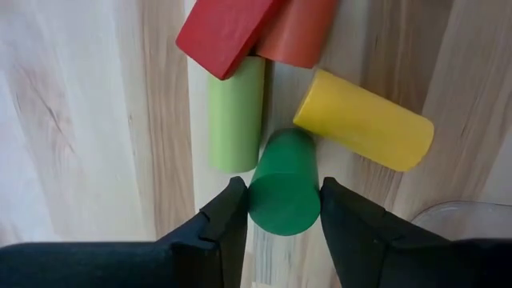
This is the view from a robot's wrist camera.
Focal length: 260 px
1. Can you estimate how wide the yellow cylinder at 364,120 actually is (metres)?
0.028
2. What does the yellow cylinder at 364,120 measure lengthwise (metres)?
0.060
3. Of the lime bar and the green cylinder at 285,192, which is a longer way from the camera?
lime bar
